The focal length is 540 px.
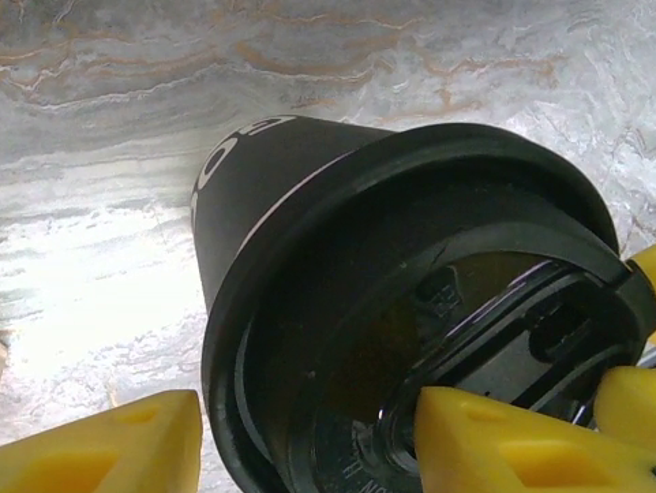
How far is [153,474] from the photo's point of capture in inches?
2.67

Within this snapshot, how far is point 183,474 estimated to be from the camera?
83mm

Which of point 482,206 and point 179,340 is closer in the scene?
point 482,206

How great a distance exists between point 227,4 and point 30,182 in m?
0.09

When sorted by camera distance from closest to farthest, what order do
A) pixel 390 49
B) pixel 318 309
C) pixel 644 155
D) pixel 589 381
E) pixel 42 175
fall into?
pixel 318 309
pixel 589 381
pixel 42 175
pixel 390 49
pixel 644 155

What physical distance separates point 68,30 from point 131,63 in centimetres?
2.0

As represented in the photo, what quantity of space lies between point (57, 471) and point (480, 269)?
0.07 m

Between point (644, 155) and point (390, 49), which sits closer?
point (390, 49)

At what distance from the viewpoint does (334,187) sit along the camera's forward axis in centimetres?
8.5

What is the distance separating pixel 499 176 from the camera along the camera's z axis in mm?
98

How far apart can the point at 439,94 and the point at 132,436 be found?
0.588 feet

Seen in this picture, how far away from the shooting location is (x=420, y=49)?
0.20 metres

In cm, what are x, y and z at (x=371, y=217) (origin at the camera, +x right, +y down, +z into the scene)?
(0.7, -0.5, 8.6)

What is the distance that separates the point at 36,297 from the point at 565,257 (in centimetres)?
16.7

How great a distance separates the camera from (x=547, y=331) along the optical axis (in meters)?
0.10

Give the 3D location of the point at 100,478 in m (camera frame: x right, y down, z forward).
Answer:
(-0.030, 0.030, 0.070)

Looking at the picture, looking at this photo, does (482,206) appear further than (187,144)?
No

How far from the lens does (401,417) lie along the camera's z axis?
9.3 cm

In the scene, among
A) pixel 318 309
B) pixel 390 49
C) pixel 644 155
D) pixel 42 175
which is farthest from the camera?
pixel 644 155

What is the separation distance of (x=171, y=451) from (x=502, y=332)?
2.24 inches

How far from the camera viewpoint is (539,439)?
7.3 centimetres

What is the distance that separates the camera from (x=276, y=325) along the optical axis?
0.09 meters

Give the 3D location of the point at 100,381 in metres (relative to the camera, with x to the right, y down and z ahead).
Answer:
(-0.087, 0.051, 0.202)
